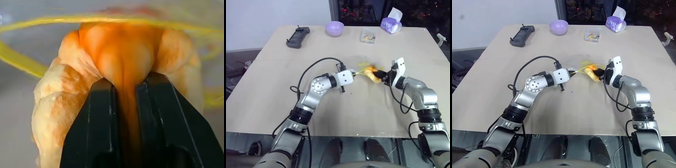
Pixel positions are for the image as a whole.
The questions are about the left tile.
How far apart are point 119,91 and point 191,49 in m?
0.03

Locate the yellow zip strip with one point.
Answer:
(15, 55)

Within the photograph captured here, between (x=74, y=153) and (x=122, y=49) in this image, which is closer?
(x=74, y=153)

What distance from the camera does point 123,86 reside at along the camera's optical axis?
8.3 cm

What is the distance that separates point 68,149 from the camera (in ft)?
0.21

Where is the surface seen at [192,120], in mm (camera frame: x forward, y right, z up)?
(67, 21, -9)

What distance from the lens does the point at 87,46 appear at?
0.10 metres

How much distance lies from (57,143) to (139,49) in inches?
1.61

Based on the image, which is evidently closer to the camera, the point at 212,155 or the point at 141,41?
the point at 212,155

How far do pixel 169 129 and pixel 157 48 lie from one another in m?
0.04

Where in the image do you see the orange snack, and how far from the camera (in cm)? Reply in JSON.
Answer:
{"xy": [115, 75], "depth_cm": 8.4}

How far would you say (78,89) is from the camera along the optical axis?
9.2 centimetres

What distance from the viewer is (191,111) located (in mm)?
69

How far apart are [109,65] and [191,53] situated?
3.2 cm

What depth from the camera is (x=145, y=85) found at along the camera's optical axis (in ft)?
0.27

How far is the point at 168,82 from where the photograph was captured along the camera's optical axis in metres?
0.08

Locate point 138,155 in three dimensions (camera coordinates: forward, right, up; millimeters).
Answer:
(69, 7, -19)

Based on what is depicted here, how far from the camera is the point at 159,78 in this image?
0.09 m

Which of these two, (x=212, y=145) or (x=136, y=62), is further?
(x=136, y=62)
